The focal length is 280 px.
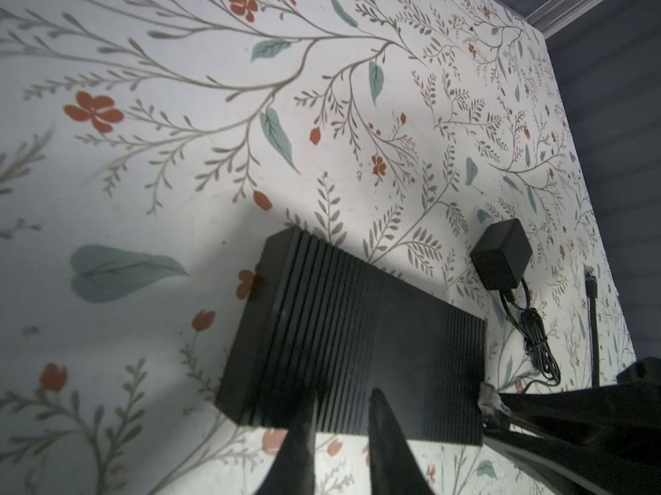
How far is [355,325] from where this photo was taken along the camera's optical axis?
115 mm

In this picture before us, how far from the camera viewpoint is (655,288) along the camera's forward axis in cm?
45.6

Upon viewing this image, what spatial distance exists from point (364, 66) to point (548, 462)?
23.8 cm

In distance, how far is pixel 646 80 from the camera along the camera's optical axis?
41.7 cm

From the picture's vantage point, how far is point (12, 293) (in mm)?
85

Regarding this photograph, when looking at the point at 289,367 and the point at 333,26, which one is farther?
the point at 333,26

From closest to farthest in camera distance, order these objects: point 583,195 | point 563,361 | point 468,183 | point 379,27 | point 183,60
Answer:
point 183,60
point 379,27
point 468,183
point 563,361
point 583,195

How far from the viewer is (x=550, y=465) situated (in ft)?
0.431

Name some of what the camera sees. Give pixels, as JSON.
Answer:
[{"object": "bundled cord", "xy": [535, 338]}]

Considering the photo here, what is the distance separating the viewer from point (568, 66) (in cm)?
48.7

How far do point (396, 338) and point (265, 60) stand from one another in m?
0.147

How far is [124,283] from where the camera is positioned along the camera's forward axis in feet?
0.325

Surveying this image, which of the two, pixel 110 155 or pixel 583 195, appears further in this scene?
pixel 583 195

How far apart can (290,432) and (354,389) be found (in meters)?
0.042

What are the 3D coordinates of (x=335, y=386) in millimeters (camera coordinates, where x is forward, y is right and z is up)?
(106, 2, -50)

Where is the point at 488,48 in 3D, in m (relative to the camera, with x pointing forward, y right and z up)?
(0.319, 0.187, 0.220)

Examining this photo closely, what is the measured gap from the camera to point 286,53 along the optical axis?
15.4cm

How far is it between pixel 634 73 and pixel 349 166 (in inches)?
23.07
